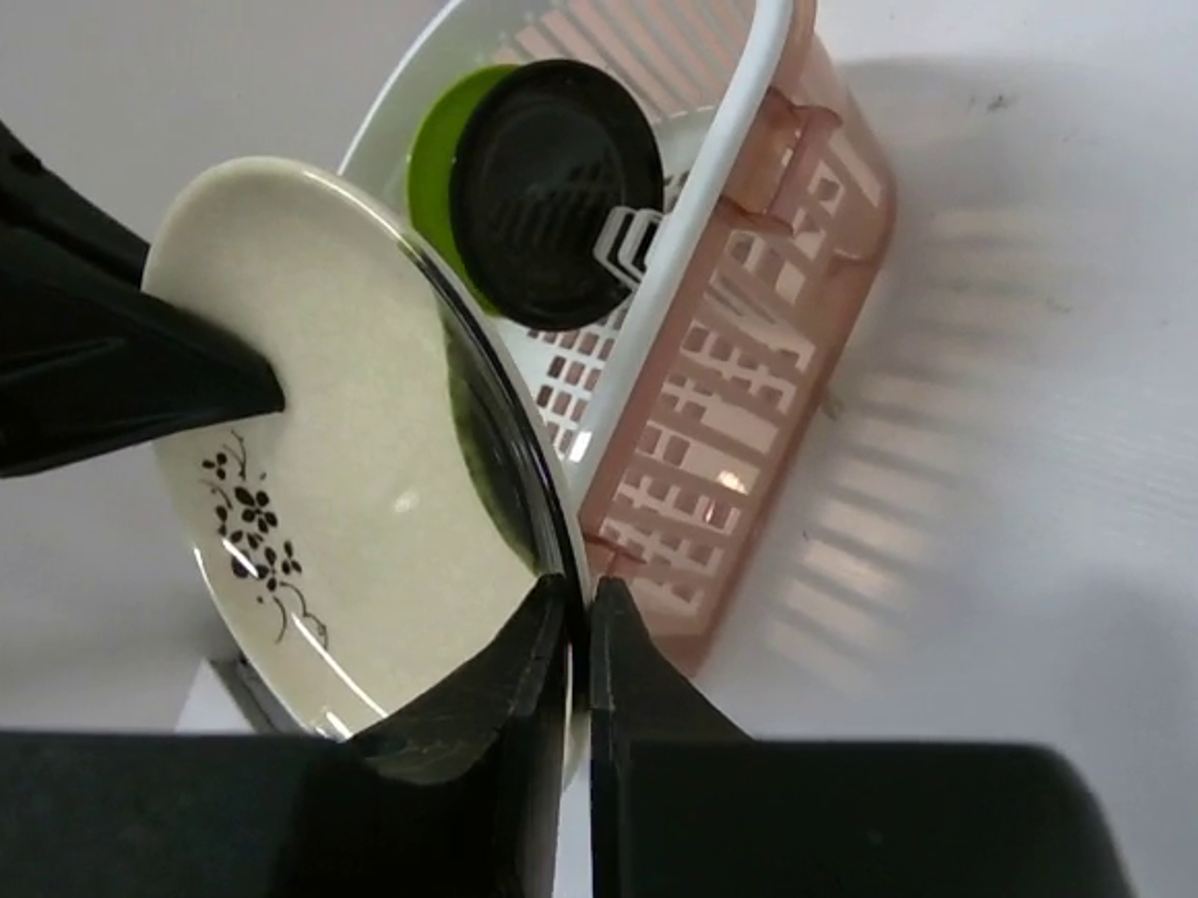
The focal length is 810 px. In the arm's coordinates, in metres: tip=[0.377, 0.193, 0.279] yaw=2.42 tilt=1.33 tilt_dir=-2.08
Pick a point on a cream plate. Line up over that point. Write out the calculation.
Cream plate: at (356, 558)
Spot straight below the gripper: (1022, 716)
Error right in the picture ≈ -0.082 m
Error up in the picture ≈ 0.024 m
Picture right, in the arm's axes = (cos(yaw), sin(yaw)) = (cos(2.42), sin(2.42)) = (-0.751, 0.661)
Picture up, in the arm's axes = (-sin(yaw), cos(yaw)) = (-0.661, -0.751)
Move = error right · picture right + error up · picture up = -0.082 · (-0.751, 0.661) + 0.024 · (-0.661, -0.751) = (0.046, -0.072) m
New position = tip + move = (0.377, 0.193) + (0.046, -0.072) = (0.423, 0.121) m
Distance to move = √(0.046² + (-0.072)²) = 0.085 m
Lined up already (within 0.02 m)? 0.085 ≥ 0.02, so no
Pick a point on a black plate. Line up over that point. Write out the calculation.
Black plate: at (558, 145)
Spot straight below the gripper: (1022, 716)
Error right in the picture ≈ -0.163 m
Error up in the picture ≈ 0.321 m
Picture right, in the arm's axes = (cos(yaw), sin(yaw)) = (cos(2.42), sin(2.42)) = (-0.751, 0.661)
Picture up, in the arm's axes = (-sin(yaw), cos(yaw)) = (-0.661, -0.751)
Move = error right · picture right + error up · picture up = -0.163 · (-0.751, 0.661) + 0.321 · (-0.661, -0.751) = (-0.090, -0.349) m
New position = tip + move = (0.377, 0.193) + (-0.090, -0.349) = (0.287, -0.156) m
Distance to move = √((-0.090)² + (-0.349)²) = 0.360 m
Lined up already (within 0.02 m)? 0.360 ≥ 0.02, so no
